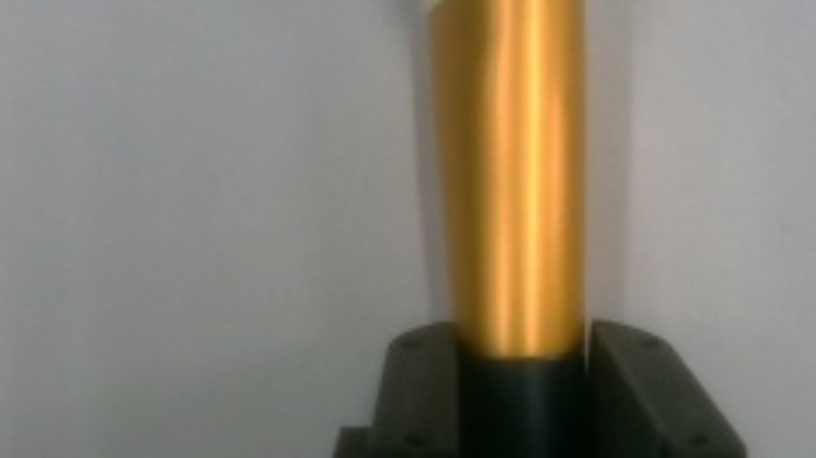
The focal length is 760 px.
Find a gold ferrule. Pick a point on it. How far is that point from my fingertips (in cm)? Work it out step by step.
Where the fingertips would meet: pixel (510, 379), depth ≈ 11.2 cm
Gold ferrule: pixel (509, 22), depth ≈ 8.3 cm
Forward = object depth - fingertip depth = 8.3 - 11.2 = -2.9 cm
Right of the fingertips ≈ -0.2 cm
Down from the fingertips ≈ -4.1 cm
Distance = √(forward² + right² + down²) = √((-2.9)² + (-0.2)² + (-4.1)²) = 5.0 cm
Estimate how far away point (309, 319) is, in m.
0.115
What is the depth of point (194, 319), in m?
0.115
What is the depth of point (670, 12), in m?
0.114
